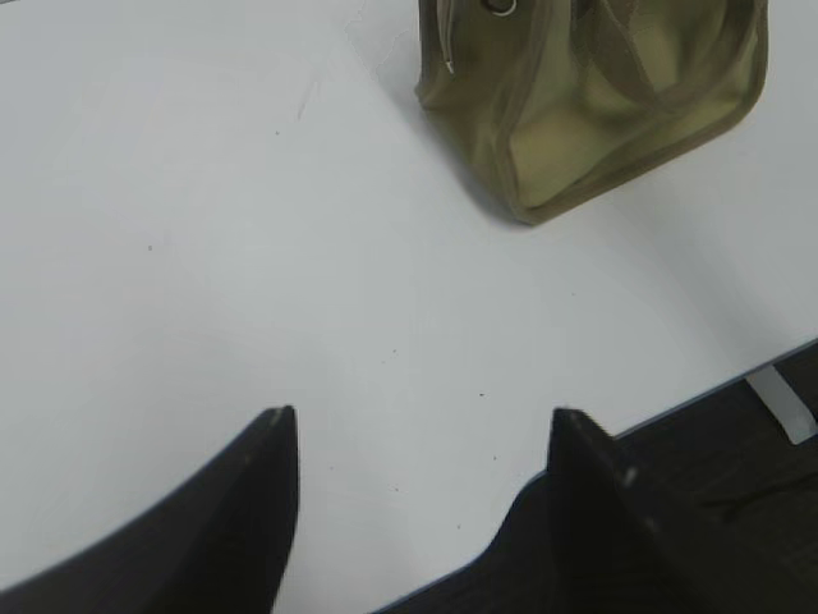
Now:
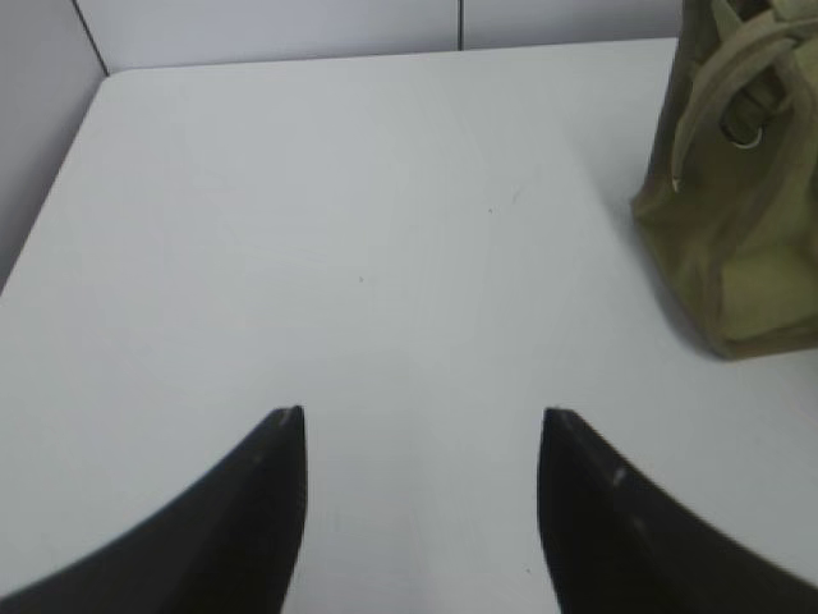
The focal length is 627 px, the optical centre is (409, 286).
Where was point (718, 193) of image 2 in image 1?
[491, 65]
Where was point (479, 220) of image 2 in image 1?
[268, 145]
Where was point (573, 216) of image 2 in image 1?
[363, 119]
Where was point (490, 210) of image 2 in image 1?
[276, 131]
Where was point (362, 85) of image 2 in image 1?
[90, 15]
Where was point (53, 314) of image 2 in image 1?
out of view
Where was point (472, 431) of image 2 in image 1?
[317, 369]
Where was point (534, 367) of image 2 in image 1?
[363, 286]
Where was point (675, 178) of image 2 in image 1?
[447, 59]
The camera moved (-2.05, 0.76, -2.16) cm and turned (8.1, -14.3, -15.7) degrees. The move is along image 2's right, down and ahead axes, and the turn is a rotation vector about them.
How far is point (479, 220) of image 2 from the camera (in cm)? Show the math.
Match in image 1: (268, 145)
Lens distortion: small
With the camera's turn undone = (268, 145) rotated by (-8.1, 14.3, 15.7) degrees = (456, 226)
Disparity in x = 456 - 479 = -23 px
Pixels from centre = 456 - 409 = 47 px
Depth = (focal length * move right - pixels from centre * move ahead) / disparity = (627 * (-2.05) - 47 * (-2.16)) / (-23) = (-1285.35 - (-101.52)) / (-23) = -1183.83 / (-23) = 51.5 cm
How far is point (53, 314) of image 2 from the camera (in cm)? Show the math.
Match in image 1: out of view, so can't triangulate
Depth by eye ≈ 47.7 cm
